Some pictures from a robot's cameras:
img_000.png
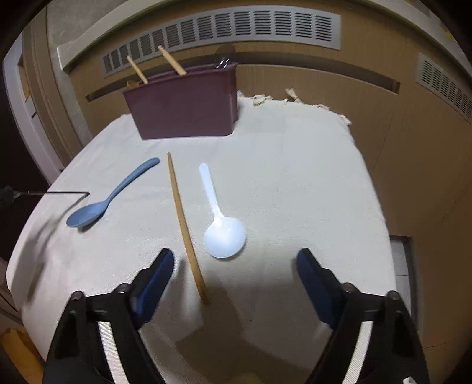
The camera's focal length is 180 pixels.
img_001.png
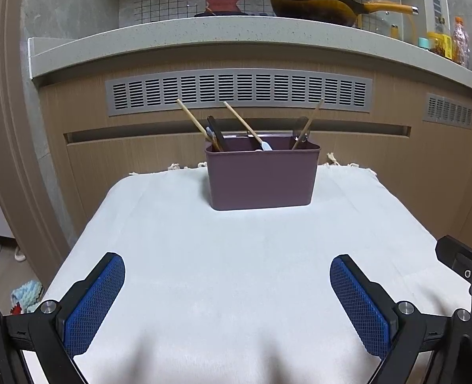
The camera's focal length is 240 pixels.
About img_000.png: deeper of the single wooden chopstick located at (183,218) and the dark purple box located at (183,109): the dark purple box
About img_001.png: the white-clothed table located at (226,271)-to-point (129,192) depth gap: 166 mm
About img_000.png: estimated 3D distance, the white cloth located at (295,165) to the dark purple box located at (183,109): 176 mm
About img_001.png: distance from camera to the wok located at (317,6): 514 mm
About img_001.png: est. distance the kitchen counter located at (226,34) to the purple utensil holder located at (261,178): 275 mm
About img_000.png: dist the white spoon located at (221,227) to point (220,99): 171 mm
